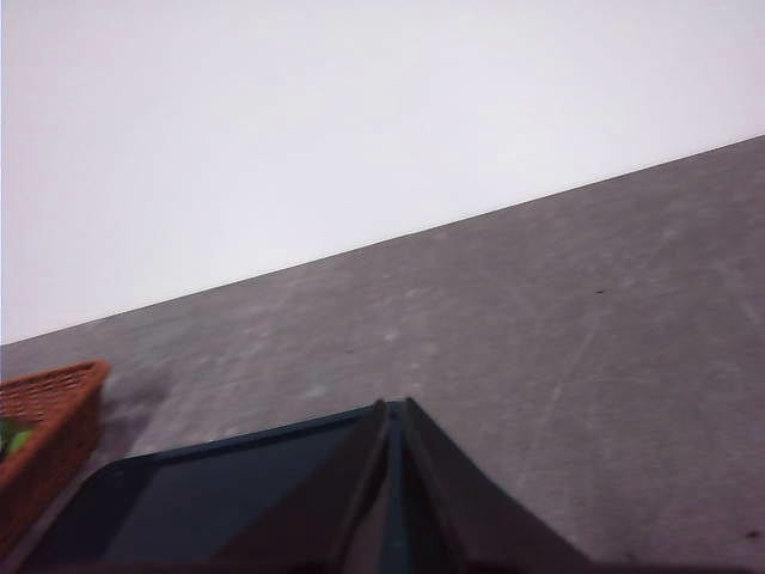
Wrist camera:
Where does the basket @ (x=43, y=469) sit, left or right, with respect to the gripper? Tell me briefly. -> From what I can see, left.
How much does the wrist need to advance for the fingertips to be even with the basket? [millimetres] Tell me briefly. -> Approximately 220 mm.
